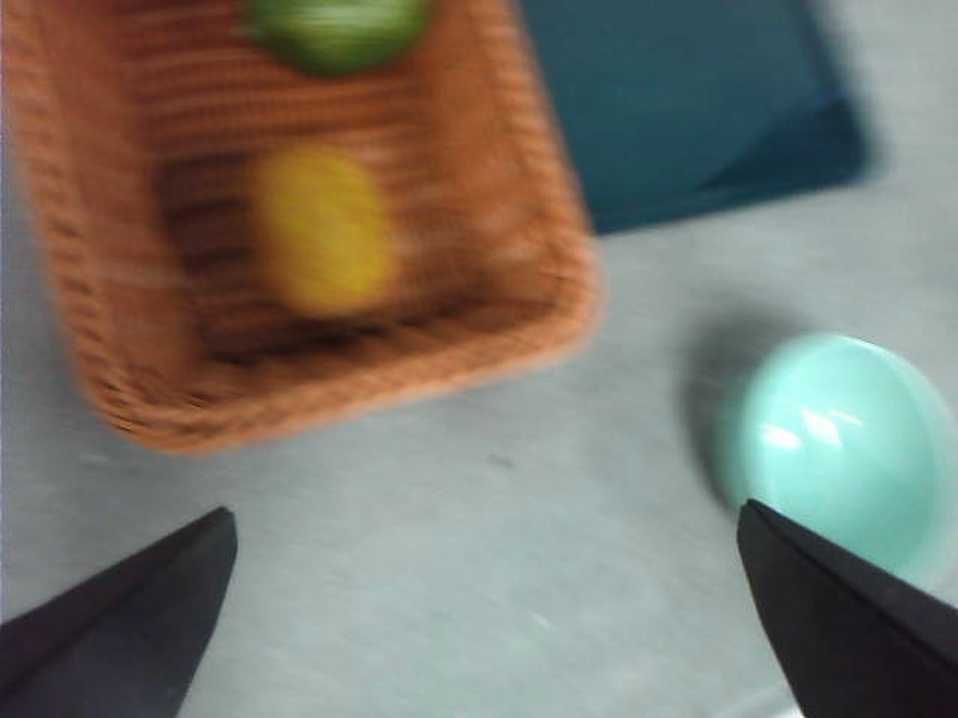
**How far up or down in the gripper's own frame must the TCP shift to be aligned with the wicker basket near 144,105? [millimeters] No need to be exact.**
Up 71mm

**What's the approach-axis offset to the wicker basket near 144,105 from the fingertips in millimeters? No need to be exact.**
207mm

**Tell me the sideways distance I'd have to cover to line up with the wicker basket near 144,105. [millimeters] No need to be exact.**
Left 149mm

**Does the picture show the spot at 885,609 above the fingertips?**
No

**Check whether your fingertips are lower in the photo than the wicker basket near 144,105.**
Yes

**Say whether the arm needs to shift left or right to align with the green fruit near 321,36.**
Left

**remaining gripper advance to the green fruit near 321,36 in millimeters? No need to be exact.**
206mm

